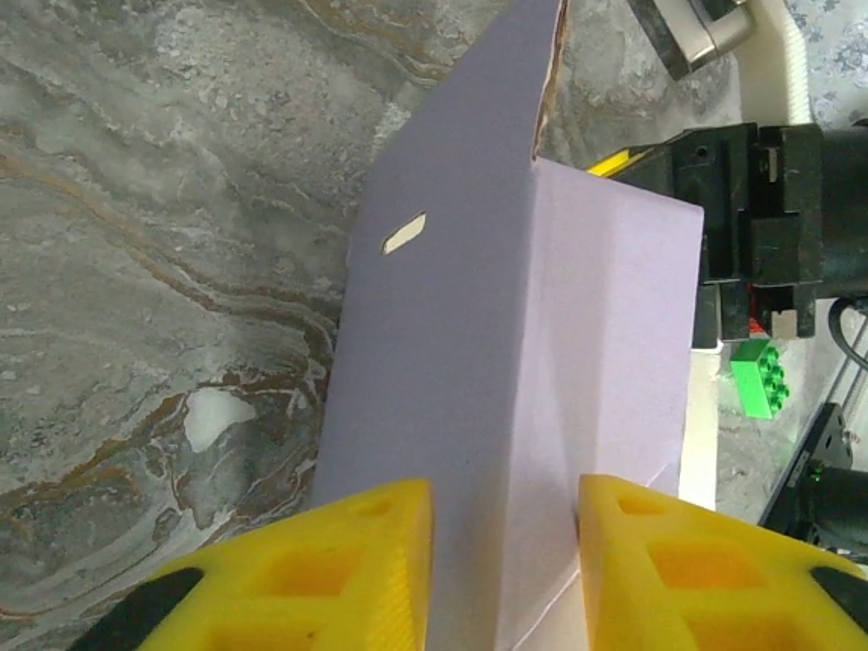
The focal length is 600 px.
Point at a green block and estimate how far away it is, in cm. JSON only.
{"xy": [761, 377], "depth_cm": 41.4}
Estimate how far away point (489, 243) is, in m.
0.10
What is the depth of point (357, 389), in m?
0.17
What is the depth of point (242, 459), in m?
0.19
